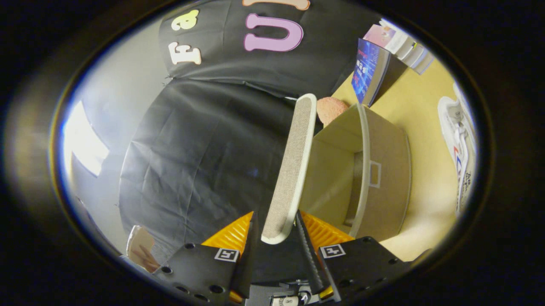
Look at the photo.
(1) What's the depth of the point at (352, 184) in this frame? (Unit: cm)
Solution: 38.6 cm
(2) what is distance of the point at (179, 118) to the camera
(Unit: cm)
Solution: 73.1 cm
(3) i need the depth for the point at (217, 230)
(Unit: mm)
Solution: 591 mm
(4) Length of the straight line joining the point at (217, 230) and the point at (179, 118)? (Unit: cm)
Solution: 82.1 cm
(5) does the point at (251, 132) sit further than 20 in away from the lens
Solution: yes
